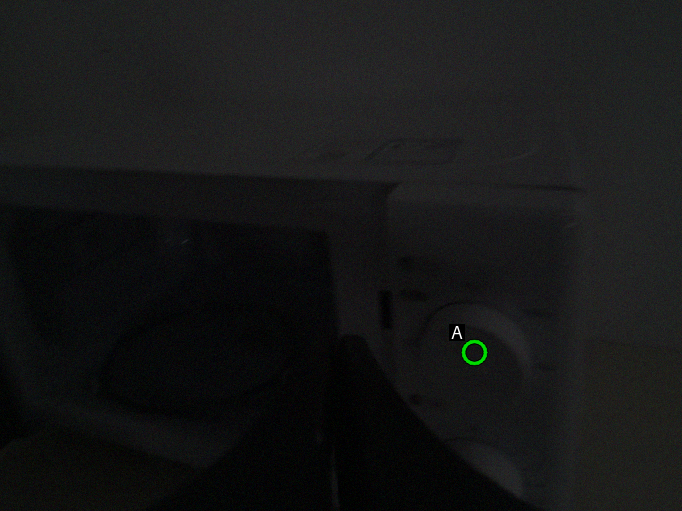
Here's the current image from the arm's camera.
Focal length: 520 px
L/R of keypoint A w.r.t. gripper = Right.
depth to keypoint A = 22.2 cm.
